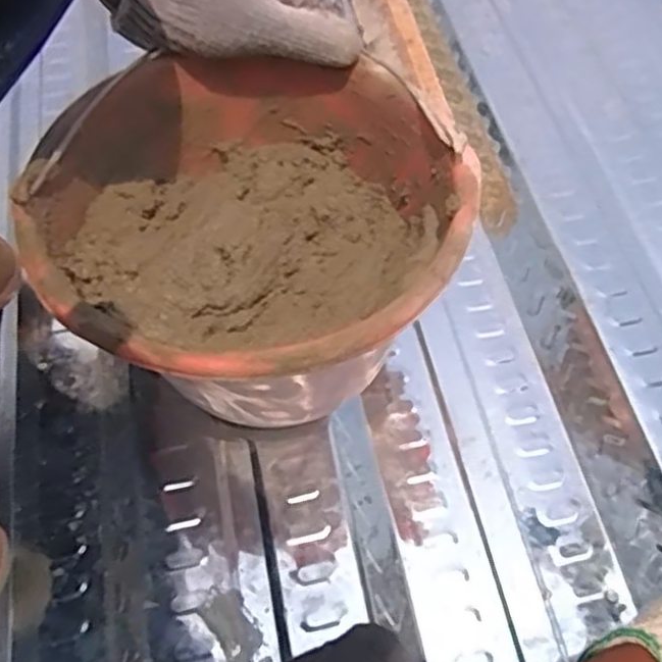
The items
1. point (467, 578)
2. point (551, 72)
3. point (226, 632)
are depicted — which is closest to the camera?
point (226, 632)

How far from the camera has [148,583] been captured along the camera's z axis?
447 mm

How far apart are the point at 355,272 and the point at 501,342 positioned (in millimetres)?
189

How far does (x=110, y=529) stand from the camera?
518 mm

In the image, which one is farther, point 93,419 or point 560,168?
point 560,168

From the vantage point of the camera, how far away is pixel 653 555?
47.0cm

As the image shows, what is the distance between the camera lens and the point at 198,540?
46.4 cm

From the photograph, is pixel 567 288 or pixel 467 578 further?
pixel 567 288

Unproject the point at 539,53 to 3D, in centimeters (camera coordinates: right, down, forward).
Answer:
(20.6, -27.5, 71.5)

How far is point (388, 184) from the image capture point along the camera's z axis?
495 mm

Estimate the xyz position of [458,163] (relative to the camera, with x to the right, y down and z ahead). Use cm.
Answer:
(7.2, -9.5, 41.2)

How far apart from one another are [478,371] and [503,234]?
144mm

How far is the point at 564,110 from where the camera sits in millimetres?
666

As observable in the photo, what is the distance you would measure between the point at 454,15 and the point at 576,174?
0.240 meters

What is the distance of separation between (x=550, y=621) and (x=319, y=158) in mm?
349

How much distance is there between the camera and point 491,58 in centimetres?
71.1

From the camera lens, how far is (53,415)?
56.6cm

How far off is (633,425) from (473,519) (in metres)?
0.129

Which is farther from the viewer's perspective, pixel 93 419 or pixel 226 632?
pixel 93 419

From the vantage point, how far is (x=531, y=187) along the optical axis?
61.1cm

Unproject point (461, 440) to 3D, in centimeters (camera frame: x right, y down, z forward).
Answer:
(9.7, 8.1, 53.7)

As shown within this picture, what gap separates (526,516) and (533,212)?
0.250 m

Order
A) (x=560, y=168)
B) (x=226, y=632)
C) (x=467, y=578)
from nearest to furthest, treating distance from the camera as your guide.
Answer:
(x=226, y=632) < (x=467, y=578) < (x=560, y=168)
